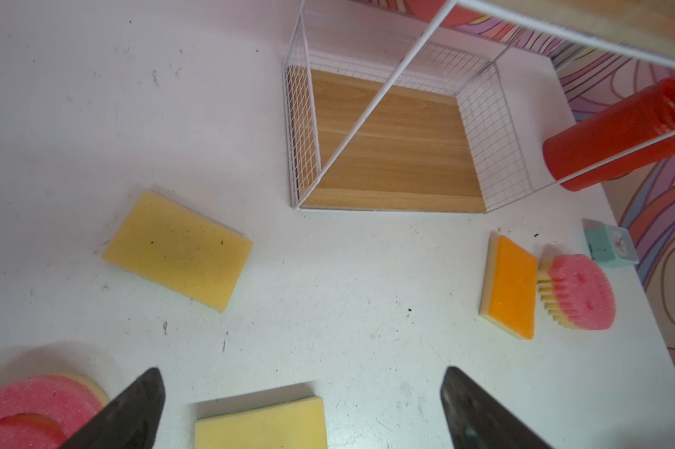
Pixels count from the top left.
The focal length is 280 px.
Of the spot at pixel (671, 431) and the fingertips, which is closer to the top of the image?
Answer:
The fingertips are closer to the top edge than the spot at pixel (671, 431).
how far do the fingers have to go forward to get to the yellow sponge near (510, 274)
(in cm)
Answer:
The approach depth from the fingertips to the yellow sponge near (510, 274) is about 25.5 cm.
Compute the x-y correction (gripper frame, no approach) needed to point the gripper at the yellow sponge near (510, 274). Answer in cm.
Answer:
To center the yellow sponge near (510, 274) on the tool axis, the gripper moves 28.9 cm right and 14.4 cm down.
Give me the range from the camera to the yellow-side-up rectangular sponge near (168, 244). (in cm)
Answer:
The depth of the yellow-side-up rectangular sponge near (168, 244) is 26.1 cm.
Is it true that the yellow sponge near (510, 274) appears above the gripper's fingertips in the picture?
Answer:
Yes.
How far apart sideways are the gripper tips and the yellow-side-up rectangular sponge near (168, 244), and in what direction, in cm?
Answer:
The TCP must translate sideways to align with the yellow-side-up rectangular sponge near (168, 244), by 12.2 cm left.
